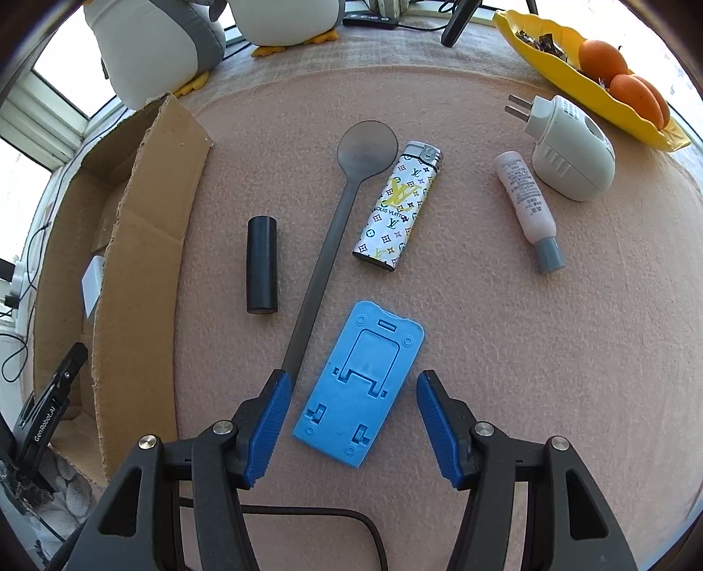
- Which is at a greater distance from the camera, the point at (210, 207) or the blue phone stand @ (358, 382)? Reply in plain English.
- As for the point at (210, 207) and the blue phone stand @ (358, 382), the farther away is the point at (210, 207).
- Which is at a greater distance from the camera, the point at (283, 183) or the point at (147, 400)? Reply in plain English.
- Measured from the camera, the farther of the point at (283, 183) and the point at (147, 400) is the point at (283, 183).
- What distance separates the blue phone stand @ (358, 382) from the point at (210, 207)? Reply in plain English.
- The real-world distance between the blue phone stand @ (358, 382) and the point at (210, 207) is approximately 15.0 cm.
